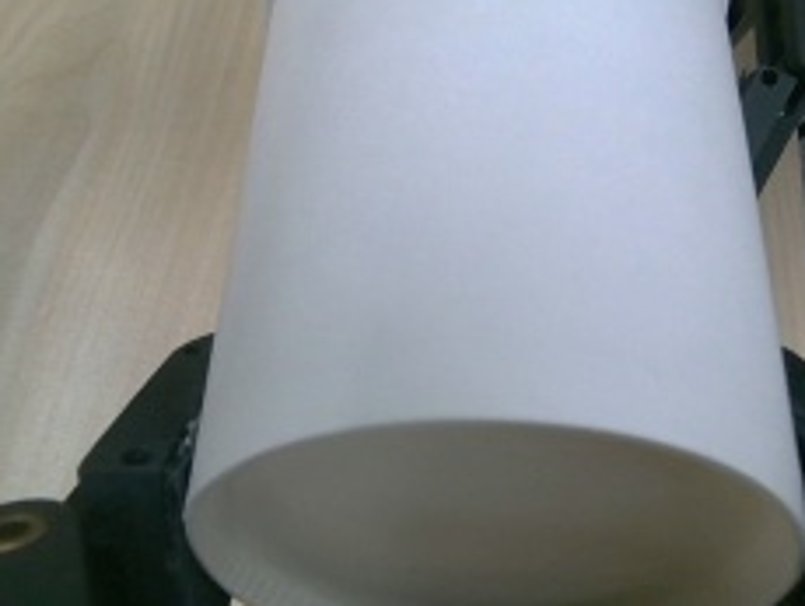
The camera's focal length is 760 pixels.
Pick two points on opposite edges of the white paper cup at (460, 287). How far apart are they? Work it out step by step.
Real size: about 5.1 cm
Opposite edges: (229, 287), (764, 287)
Apparent size = 764 - 229 = 535 px
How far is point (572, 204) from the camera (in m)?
0.063
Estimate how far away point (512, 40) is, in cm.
6.9
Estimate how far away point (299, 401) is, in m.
0.062
